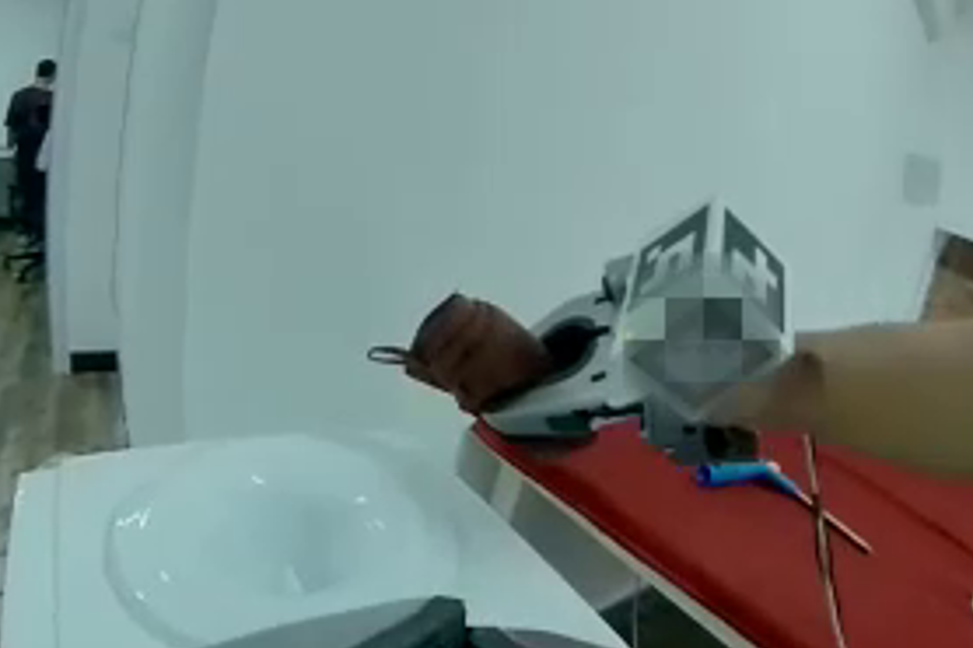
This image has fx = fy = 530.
For a two-finger grasp, how wide is the cloth (inches)? -> approximately 3.0 in
